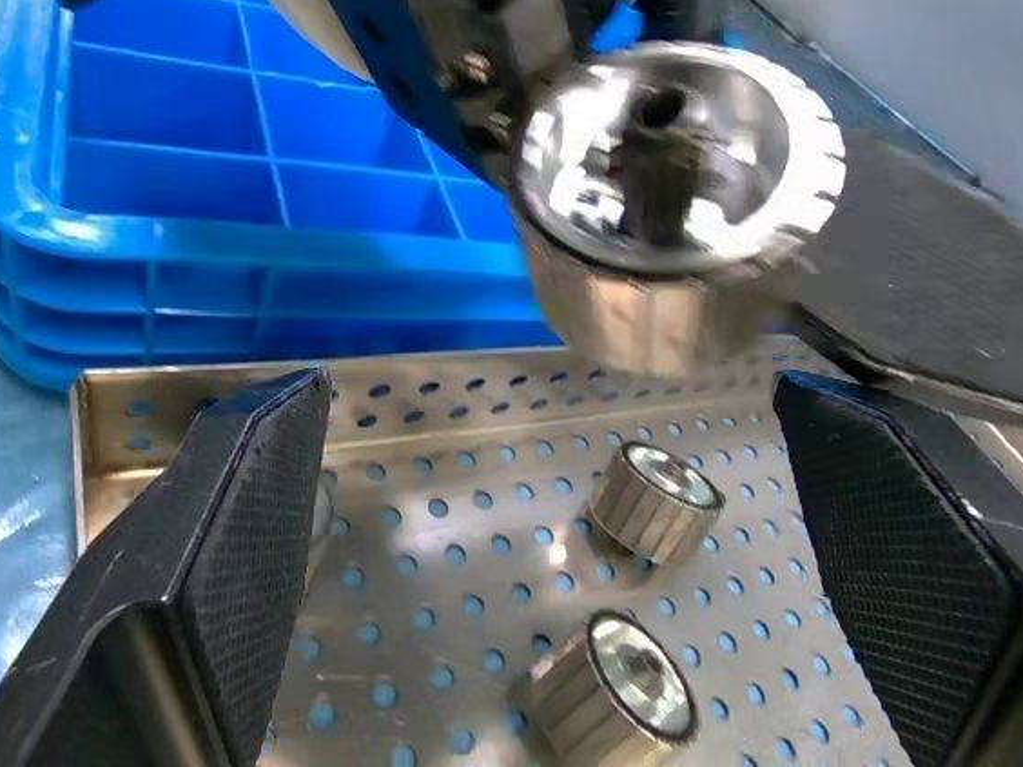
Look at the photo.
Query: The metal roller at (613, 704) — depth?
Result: Around 15.3 centimetres.
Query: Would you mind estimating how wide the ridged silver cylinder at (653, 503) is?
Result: Around 3.2 centimetres.
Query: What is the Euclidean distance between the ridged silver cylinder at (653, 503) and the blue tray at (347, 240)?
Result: Around 11.0 centimetres.
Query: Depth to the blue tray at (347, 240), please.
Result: Around 17.9 centimetres.
